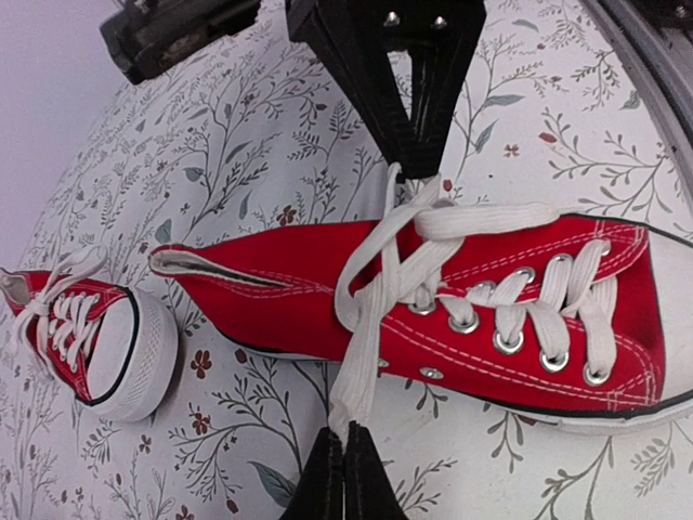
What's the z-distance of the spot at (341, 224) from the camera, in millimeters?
Its depth is about 166 millimeters.
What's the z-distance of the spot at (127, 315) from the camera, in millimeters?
Its depth is about 179 millimeters.
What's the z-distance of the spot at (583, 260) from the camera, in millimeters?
Its depth is about 111 millimeters.
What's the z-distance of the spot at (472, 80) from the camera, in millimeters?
Its depth is about 231 millimeters.
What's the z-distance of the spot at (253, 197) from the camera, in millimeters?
Its depth is about 249 millimeters.
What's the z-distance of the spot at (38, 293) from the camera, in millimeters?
Its depth is about 208 millimeters.
